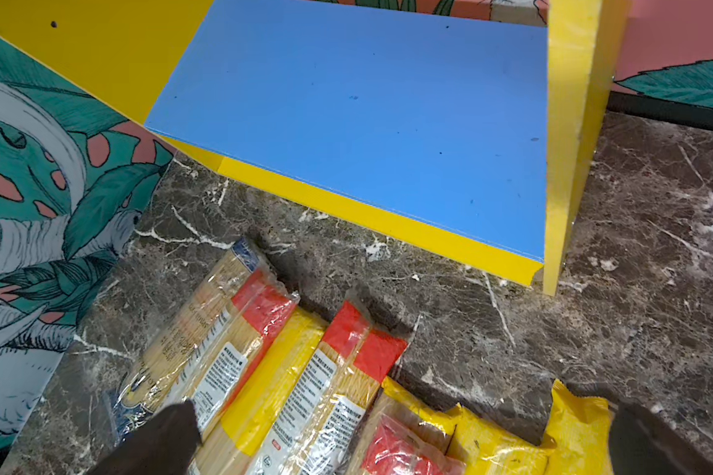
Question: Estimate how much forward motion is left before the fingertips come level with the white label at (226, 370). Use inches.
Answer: 10.6 in

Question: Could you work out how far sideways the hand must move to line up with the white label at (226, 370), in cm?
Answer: 19.8 cm left

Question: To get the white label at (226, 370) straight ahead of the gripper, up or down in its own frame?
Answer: down

